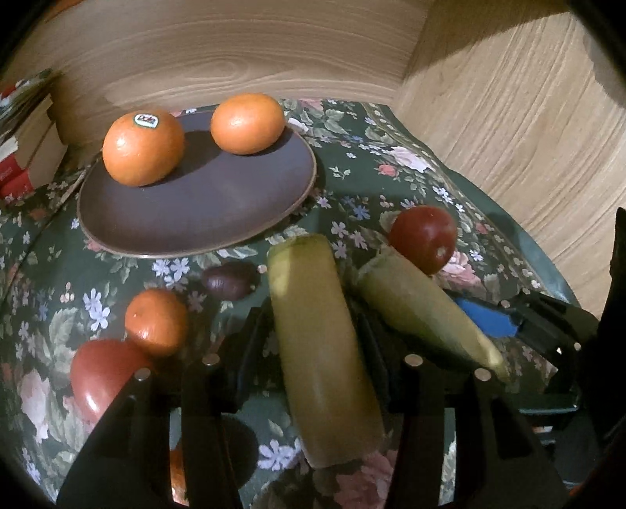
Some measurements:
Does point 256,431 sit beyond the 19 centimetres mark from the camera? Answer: No
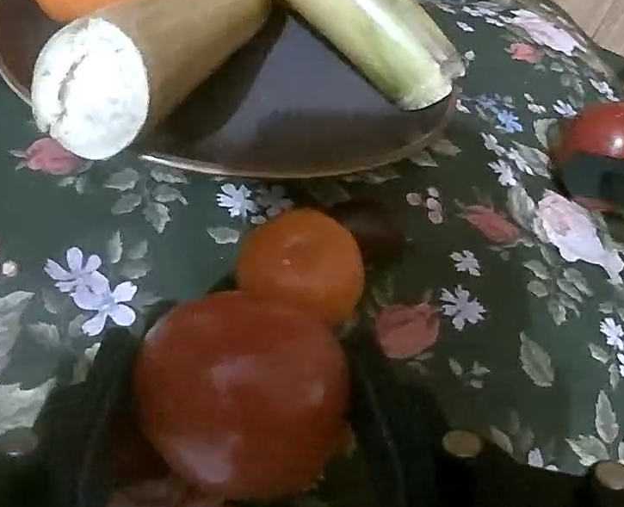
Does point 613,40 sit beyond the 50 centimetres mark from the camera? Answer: No
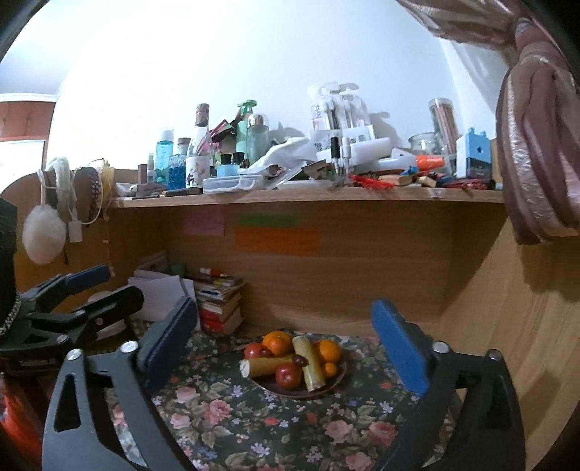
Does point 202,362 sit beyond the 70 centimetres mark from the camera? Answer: No
